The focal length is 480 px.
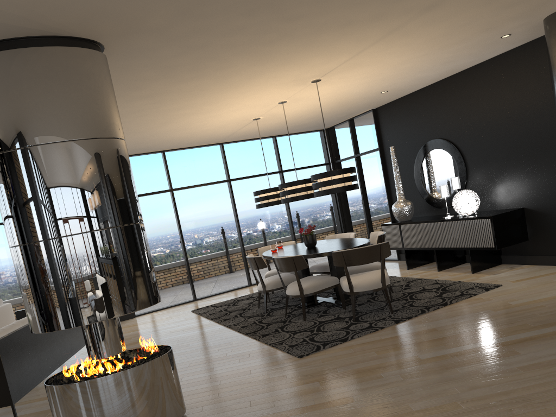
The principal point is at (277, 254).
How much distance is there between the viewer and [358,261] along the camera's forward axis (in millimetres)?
5150

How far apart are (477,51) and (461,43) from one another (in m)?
0.65

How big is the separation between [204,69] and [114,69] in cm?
83

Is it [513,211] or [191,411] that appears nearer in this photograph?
[191,411]

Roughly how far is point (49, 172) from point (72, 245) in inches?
19.0

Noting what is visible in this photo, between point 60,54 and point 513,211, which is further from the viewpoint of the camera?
point 513,211

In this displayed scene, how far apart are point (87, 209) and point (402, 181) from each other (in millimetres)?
6157

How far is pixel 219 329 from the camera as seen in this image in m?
6.13

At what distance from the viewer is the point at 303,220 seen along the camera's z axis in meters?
9.63

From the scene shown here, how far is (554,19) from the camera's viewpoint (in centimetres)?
471

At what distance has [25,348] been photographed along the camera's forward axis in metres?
4.51

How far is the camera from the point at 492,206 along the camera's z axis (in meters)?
6.67

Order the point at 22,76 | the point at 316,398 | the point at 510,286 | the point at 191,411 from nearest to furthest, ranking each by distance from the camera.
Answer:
the point at 22,76
the point at 316,398
the point at 191,411
the point at 510,286

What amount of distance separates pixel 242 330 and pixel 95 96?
11.0 ft

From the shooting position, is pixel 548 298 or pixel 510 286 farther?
pixel 510 286

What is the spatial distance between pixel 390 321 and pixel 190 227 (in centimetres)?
478

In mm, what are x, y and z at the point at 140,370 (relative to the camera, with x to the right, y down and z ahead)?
(-942, 795, 3282)

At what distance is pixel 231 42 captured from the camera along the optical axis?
3.76m

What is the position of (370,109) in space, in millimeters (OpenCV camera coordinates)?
(1624, -2550, 8460)

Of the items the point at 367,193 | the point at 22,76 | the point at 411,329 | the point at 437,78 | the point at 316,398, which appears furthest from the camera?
the point at 367,193

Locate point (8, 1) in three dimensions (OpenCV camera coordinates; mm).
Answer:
(-1416, -1329, 2523)

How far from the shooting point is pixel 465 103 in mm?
6689

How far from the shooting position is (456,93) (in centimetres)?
678
